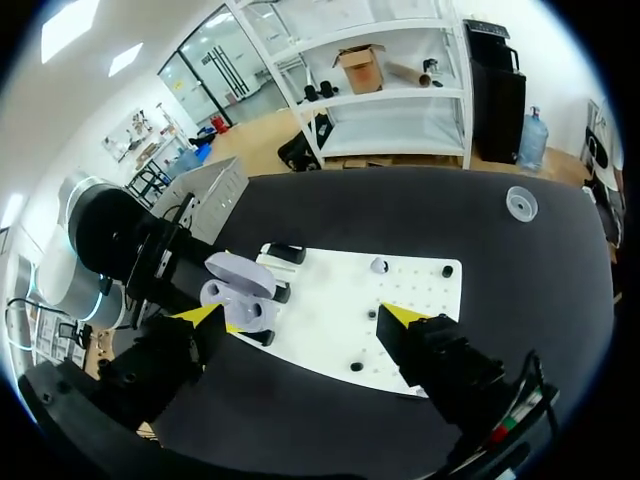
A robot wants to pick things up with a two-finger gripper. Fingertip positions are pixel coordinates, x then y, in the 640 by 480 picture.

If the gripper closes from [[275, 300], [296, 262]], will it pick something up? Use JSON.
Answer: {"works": false, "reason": "finger_hits_object"}

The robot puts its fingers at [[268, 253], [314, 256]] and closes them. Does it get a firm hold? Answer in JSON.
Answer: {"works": true}

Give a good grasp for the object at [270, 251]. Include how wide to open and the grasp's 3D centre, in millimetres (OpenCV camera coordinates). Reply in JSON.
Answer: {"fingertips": [[284, 268], [295, 243]], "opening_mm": 42, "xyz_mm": [-26, 33, 308]}

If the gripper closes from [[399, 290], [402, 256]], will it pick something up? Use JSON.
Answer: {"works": false, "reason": "misses"}

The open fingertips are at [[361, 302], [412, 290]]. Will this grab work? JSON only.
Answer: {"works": false, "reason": "misses"}

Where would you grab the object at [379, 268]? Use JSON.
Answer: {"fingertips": [[364, 276], [394, 268]]}

